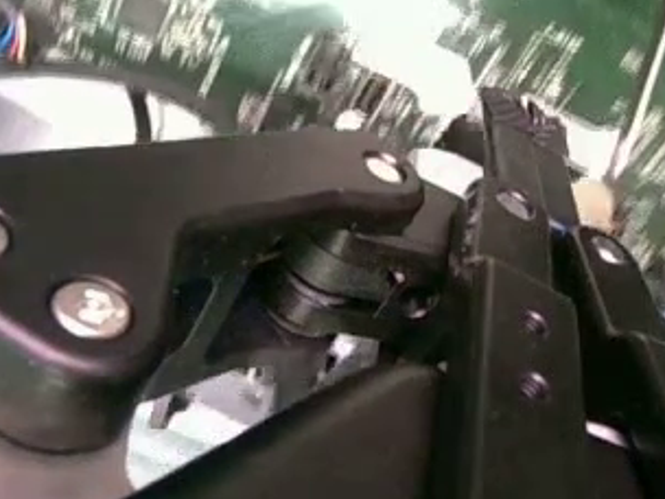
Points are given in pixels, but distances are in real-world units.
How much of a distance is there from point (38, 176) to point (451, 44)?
14.8 centimetres

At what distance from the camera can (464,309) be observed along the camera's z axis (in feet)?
0.30

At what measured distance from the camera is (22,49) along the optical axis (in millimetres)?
210

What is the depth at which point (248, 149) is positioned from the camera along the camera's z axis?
0.10 meters

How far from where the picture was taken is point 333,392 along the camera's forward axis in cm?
8.2

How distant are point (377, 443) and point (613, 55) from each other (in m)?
0.16

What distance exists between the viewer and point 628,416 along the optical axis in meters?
0.09

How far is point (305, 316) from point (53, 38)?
149 millimetres

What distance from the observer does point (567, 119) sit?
0.22 metres

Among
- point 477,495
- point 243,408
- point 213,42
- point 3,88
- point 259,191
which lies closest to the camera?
point 477,495

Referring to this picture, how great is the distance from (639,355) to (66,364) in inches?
2.45

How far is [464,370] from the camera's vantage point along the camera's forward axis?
0.266 ft

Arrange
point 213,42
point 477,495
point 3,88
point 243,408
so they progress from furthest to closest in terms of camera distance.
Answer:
point 3,88
point 213,42
point 243,408
point 477,495

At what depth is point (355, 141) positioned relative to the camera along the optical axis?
4.66 inches

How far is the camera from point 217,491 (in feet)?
0.22

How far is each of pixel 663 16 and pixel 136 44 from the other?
13.1cm

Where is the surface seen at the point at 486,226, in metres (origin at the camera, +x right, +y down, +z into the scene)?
(0.020, -0.003, 0.112)

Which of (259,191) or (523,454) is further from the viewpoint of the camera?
(259,191)

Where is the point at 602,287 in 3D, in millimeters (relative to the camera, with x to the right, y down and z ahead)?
(36, 5, 114)

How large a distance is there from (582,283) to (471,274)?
0.03m

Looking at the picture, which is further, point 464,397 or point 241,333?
point 241,333

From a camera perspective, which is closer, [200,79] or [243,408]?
[243,408]

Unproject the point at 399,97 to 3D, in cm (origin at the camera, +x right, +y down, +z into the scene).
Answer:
(1.7, -3.9, 22.3)
